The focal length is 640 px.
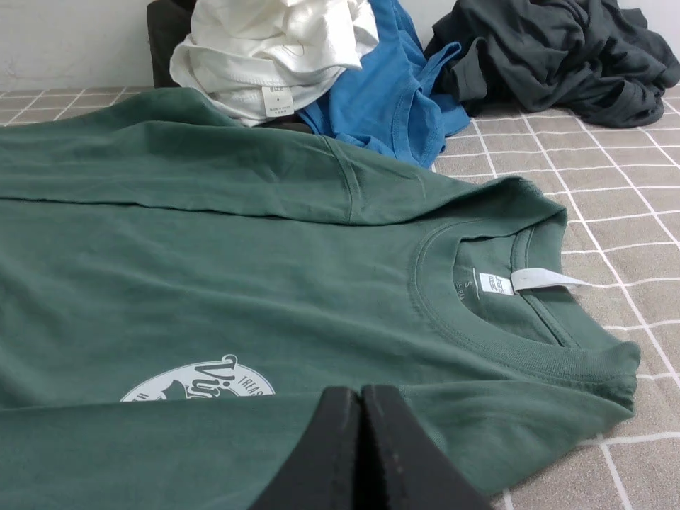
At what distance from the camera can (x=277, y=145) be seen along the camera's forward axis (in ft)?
1.575

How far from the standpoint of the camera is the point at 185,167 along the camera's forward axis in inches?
19.70

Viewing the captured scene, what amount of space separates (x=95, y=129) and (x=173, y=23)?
0.446ft

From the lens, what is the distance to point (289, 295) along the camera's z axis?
1.308ft

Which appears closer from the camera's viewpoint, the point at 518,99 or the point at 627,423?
the point at 627,423

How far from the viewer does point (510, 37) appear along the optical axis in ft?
1.731

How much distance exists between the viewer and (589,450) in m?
0.284

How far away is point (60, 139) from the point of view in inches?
21.01

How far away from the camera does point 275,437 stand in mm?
310

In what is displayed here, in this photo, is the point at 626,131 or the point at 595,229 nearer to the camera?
the point at 595,229

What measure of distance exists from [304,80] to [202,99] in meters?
0.082

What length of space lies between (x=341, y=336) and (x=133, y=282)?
0.145 metres

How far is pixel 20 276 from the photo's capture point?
40.5 cm

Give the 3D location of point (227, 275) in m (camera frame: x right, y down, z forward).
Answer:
(-0.074, 0.014, 0.418)

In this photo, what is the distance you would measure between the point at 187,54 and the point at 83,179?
0.142 metres

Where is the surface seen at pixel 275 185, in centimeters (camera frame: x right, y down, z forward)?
(-4.8, -5.2, 48.0)

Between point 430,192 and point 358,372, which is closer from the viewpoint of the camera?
point 358,372
